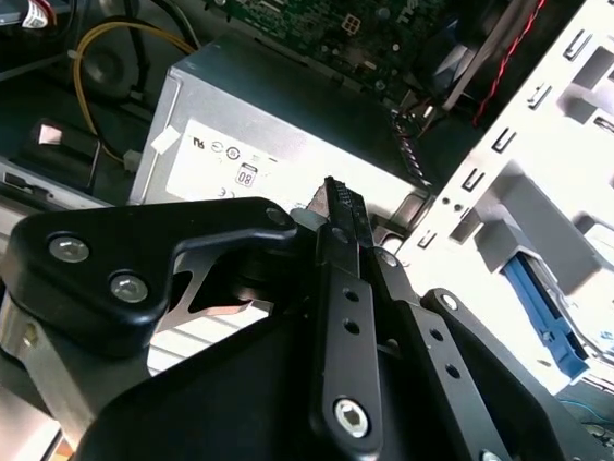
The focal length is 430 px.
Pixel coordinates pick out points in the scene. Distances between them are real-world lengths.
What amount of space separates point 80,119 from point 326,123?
0.640 feet

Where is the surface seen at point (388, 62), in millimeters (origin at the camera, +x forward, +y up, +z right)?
(319, 124, 60)

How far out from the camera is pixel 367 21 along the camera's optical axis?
30.4 cm

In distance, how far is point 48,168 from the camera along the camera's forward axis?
8.63 inches

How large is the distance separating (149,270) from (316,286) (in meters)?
0.035

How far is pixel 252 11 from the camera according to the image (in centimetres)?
30.7

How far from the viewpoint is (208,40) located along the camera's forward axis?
0.326m

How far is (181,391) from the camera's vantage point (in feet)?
0.208

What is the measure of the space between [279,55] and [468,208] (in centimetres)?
19.3

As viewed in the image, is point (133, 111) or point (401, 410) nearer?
point (401, 410)

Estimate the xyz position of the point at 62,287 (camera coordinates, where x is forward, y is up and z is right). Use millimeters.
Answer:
(68, -9, -39)

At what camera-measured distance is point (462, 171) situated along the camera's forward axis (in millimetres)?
200

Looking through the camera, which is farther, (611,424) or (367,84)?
(611,424)

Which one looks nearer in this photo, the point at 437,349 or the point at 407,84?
the point at 437,349

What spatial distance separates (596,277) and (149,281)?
10.80 inches

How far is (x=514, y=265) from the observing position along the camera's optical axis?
0.373 meters

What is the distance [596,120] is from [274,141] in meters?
0.267

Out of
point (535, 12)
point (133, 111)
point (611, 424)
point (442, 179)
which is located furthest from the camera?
point (611, 424)

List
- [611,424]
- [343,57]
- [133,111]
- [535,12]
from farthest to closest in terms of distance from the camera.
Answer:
[611,424]
[133,111]
[343,57]
[535,12]

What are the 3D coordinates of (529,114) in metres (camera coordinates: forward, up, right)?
(0.183, 0.049, 0.095)

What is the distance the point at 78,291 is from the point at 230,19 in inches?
11.83

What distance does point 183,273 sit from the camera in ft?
0.310

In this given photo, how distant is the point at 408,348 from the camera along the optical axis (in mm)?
89
